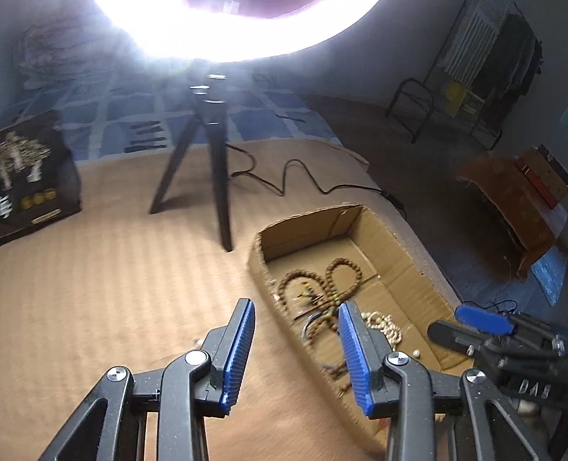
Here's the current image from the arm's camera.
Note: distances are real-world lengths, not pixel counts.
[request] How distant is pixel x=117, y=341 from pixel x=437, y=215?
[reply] 124.2 cm.
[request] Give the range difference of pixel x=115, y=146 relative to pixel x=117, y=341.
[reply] 19.9 cm.
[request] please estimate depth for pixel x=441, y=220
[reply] 107.0 cm.
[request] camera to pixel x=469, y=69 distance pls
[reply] 131.8 cm.
